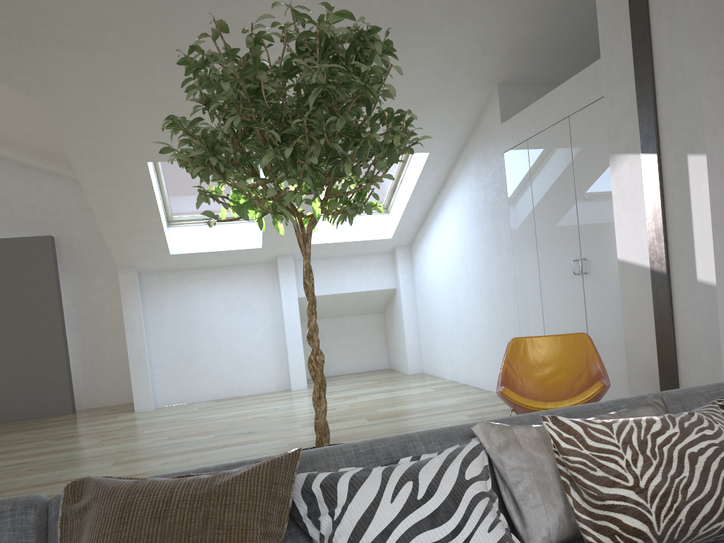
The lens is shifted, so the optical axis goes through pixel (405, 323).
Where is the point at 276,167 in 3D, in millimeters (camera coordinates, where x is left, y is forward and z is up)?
(414, 2007, 498)

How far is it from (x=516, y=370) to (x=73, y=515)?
9.88 feet

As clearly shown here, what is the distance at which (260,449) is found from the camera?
483cm

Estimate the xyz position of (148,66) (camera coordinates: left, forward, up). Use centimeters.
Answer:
(188, 460, 188)

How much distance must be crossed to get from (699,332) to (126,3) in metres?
4.05

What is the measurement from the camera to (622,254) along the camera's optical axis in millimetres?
3906

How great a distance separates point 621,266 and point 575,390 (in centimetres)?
83

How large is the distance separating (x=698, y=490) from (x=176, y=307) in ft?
23.6

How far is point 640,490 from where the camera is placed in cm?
144

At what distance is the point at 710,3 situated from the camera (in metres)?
3.16

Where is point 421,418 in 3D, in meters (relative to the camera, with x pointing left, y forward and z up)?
(-0.13, 5.41, -0.82)

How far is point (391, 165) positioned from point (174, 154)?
2.17ft

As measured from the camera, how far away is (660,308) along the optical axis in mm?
3599

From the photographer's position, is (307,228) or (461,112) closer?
(307,228)

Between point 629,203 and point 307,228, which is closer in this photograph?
point 307,228

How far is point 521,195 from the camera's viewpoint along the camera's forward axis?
17.7 ft

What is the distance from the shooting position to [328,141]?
1.81 m

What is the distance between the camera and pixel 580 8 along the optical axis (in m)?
4.91

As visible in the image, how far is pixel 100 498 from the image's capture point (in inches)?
55.4

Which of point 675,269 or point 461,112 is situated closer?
point 675,269

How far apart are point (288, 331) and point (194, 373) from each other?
1252mm

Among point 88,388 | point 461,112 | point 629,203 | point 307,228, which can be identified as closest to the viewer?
point 307,228

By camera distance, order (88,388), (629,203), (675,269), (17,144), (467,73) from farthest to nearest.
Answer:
(88,388) → (17,144) → (467,73) → (629,203) → (675,269)
